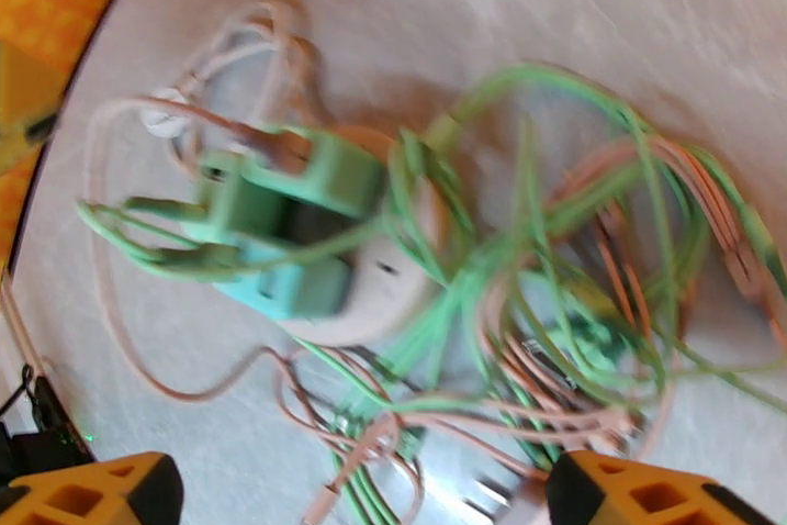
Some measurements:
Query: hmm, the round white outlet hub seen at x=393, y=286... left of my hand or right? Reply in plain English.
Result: With the gripper as reference, the round white outlet hub seen at x=393, y=286 sits to the right.
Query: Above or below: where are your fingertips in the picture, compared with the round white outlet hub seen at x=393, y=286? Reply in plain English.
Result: In the picture, the fingertips are below the round white outlet hub seen at x=393, y=286.
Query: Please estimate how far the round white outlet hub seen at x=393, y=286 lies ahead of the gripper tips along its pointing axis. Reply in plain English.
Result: Counting only the direction the gripper points, the round white outlet hub seen at x=393, y=286 is ahead of the jaw tips by 102 millimeters.
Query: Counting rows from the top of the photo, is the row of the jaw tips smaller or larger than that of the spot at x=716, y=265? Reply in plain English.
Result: The row number is larger for the jaw tips.
